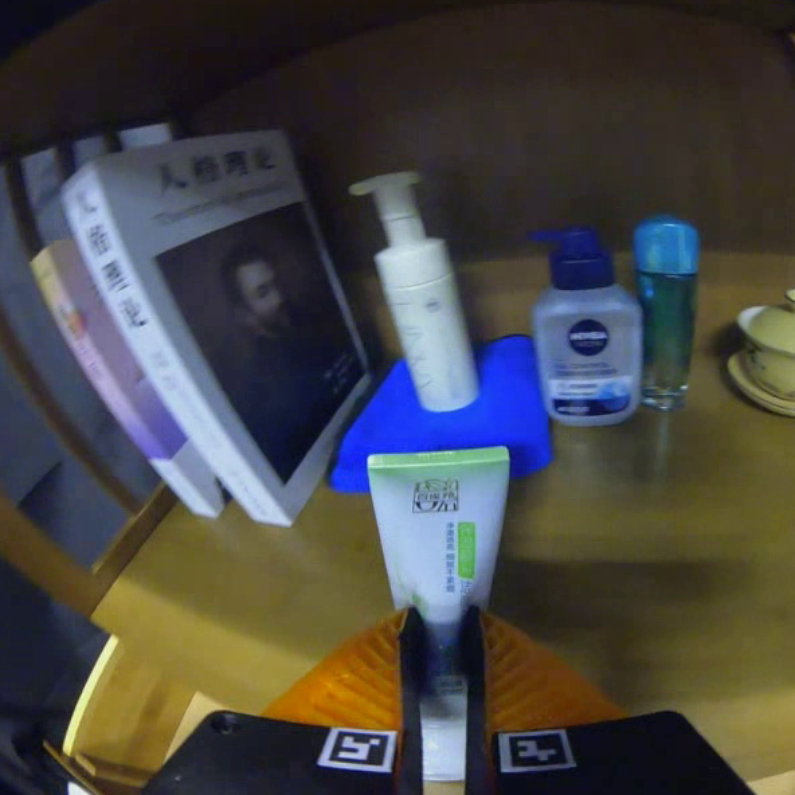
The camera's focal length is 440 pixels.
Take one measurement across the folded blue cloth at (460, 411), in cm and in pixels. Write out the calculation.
Physical size ≈ 12.8 cm
Edge pixels: (353, 422), (543, 404)
Apparent size = √((543 - 353)² + (422 - 404)²) = 191 px
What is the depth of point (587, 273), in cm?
20.5
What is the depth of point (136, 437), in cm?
23.8
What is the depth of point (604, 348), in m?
0.228
